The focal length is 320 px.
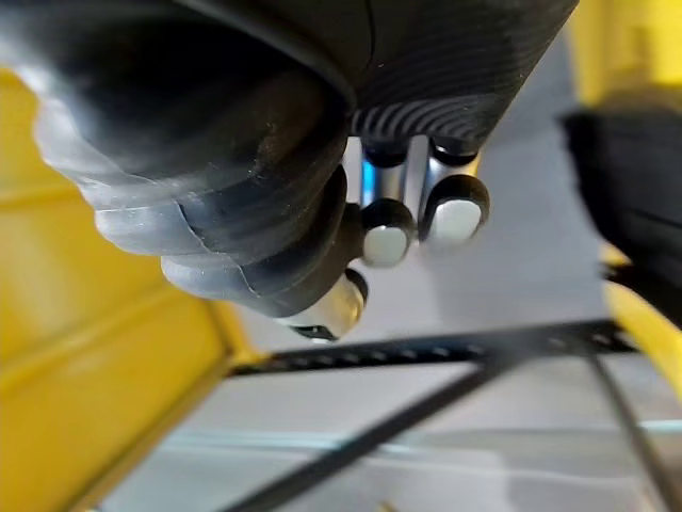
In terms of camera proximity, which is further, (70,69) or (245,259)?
(245,259)

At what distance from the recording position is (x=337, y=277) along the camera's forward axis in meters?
0.101

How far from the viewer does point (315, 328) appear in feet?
0.371

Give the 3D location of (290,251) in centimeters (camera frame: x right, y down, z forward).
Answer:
(-1.0, -0.4, 7.9)

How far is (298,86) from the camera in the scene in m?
0.056

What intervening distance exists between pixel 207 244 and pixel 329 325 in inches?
2.30

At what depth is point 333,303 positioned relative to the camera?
0.351 ft

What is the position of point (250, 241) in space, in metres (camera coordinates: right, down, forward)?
(-0.018, -0.006, 0.070)

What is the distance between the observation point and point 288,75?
53mm

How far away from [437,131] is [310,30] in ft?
0.174

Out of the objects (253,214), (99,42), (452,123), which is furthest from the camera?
(452,123)

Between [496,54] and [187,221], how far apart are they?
0.248 ft

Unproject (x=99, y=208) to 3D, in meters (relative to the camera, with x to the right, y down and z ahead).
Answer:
(-0.047, -0.012, 0.065)

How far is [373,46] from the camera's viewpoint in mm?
62

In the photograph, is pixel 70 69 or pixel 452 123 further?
pixel 452 123

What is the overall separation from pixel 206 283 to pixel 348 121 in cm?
5.1

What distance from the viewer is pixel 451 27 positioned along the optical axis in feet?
0.211

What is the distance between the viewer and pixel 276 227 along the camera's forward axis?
71 millimetres

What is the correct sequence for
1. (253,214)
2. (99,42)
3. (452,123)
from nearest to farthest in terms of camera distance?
(99,42) < (253,214) < (452,123)

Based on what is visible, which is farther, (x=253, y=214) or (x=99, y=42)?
(x=253, y=214)

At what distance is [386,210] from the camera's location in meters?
0.124

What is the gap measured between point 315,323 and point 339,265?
0.073 feet

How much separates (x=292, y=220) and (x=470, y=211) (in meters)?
0.083
